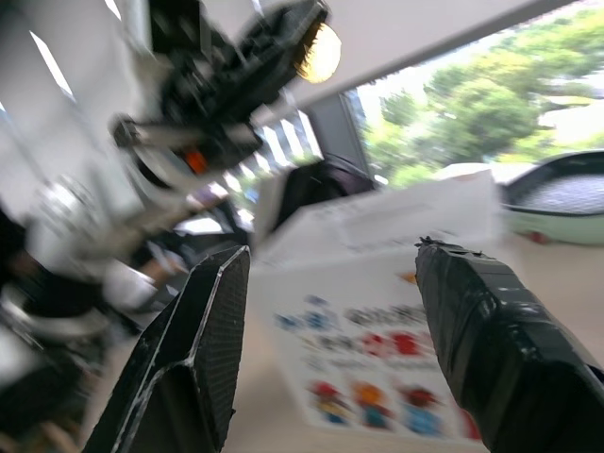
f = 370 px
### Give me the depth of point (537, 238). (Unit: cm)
It's 40.9 centimeters away.

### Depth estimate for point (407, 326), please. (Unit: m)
I'd say 0.203 meters.

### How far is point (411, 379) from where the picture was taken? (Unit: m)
Point (411, 379) sits about 0.219 meters away.

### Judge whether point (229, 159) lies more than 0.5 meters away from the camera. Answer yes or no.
no

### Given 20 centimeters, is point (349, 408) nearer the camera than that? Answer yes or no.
no

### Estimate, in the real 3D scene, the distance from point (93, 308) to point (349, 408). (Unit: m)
About 0.226 meters.

